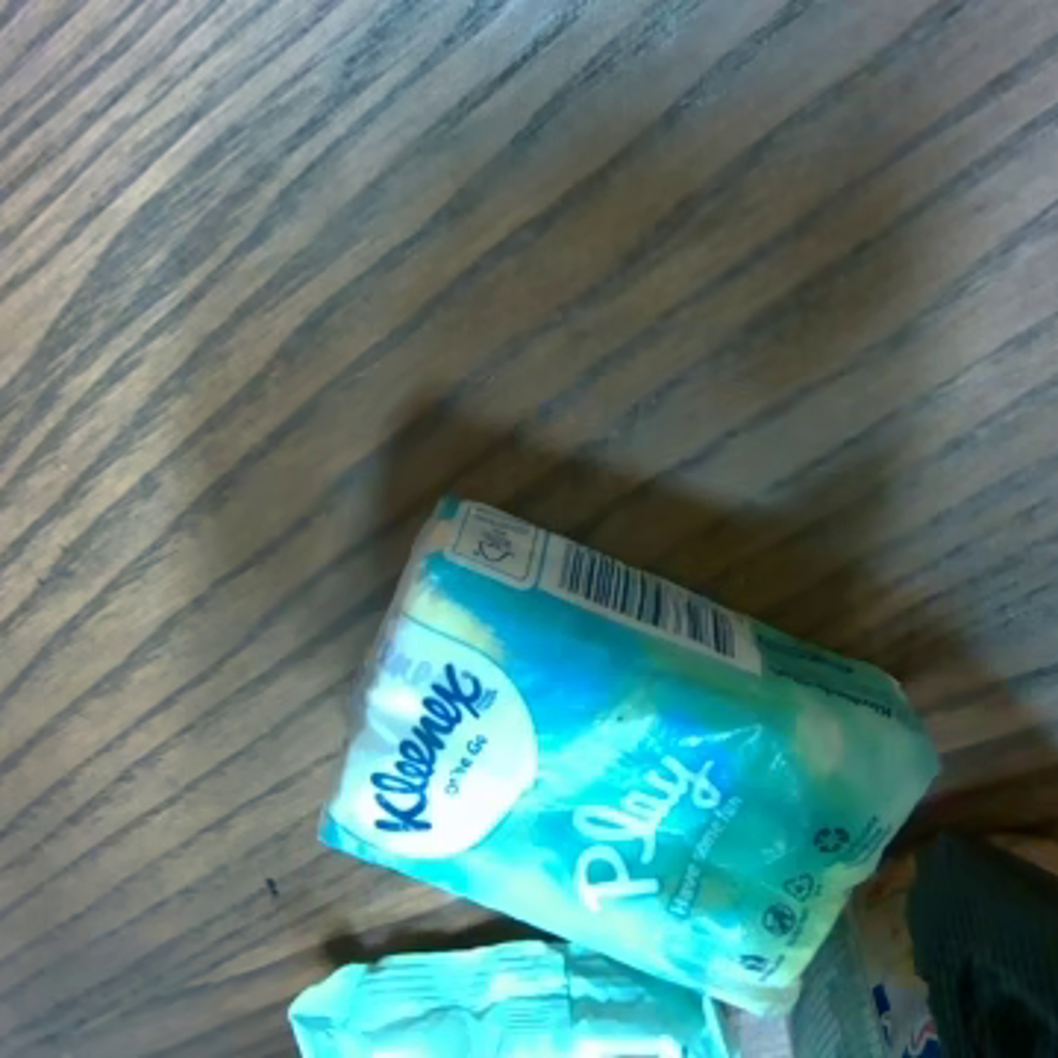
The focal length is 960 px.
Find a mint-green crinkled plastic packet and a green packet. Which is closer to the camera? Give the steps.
Mint-green crinkled plastic packet: at (633, 768), depth ~ 11.9 cm
Green packet: at (530, 997), depth ~ 18.3 cm
Compare the depths: 11.9 < 18.3
Closer to the camera: mint-green crinkled plastic packet
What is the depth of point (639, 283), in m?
0.131
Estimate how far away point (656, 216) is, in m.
0.127
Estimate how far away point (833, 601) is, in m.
0.144
